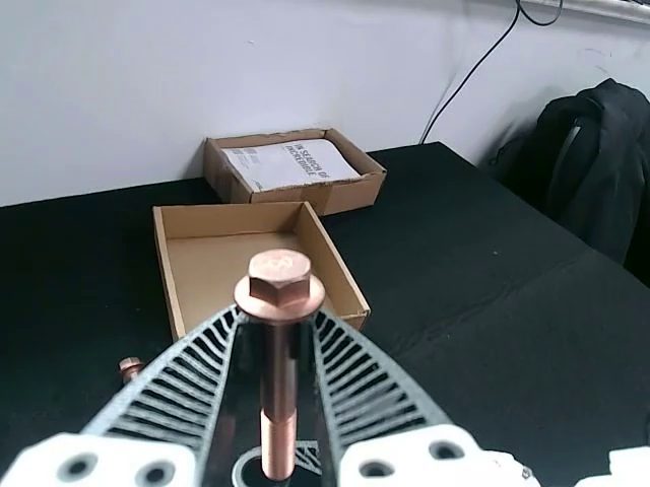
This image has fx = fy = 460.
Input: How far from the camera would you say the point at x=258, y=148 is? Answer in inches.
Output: Somewhere near 23.9 inches.
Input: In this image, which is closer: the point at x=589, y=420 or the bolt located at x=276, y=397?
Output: The bolt located at x=276, y=397, by the look of it.
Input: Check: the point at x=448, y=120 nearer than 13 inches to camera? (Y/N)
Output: N
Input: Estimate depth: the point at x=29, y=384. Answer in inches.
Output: Around 13.3 inches.
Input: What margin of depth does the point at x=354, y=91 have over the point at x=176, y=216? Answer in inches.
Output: 6.8 inches farther.
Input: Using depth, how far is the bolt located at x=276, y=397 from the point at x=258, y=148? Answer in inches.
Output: Straight line: 20.2 inches.
